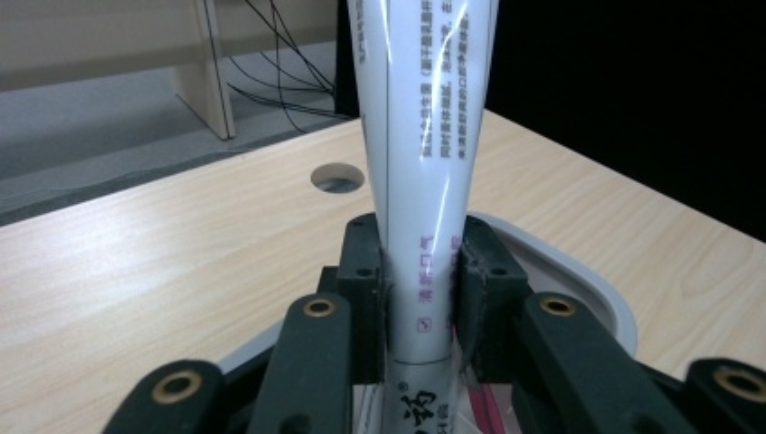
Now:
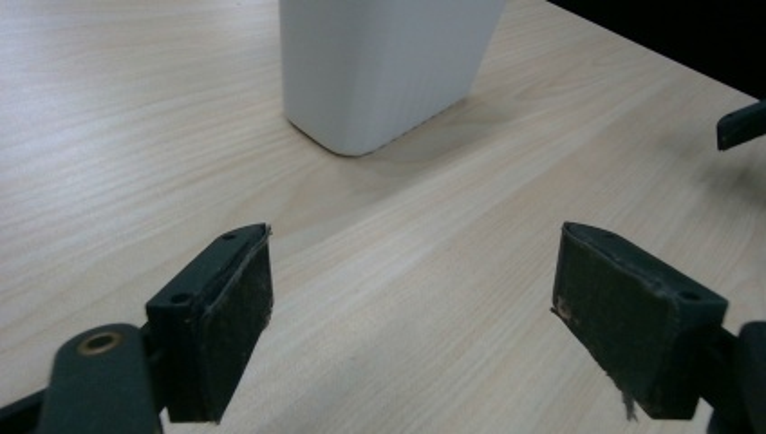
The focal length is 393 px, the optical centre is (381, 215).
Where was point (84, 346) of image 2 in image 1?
on the gripper
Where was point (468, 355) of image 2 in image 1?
out of view
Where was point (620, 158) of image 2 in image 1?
out of view
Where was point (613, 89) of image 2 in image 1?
[724, 339]
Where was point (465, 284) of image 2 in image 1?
out of view
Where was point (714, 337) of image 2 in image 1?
on the gripper
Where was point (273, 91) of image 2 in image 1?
out of view
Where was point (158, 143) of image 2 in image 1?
out of view
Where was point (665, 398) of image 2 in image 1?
on the gripper
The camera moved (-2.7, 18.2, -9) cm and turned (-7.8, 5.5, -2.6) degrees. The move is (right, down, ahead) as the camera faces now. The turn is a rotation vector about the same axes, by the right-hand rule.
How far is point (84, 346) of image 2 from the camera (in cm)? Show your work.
Same point in image 1: it moves with the camera, so can't triangulate
Estimated depth ≈ 6.1 cm
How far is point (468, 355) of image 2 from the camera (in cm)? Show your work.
Same point in image 1: out of view, so can't triangulate
Estimated depth ≈ 16.2 cm
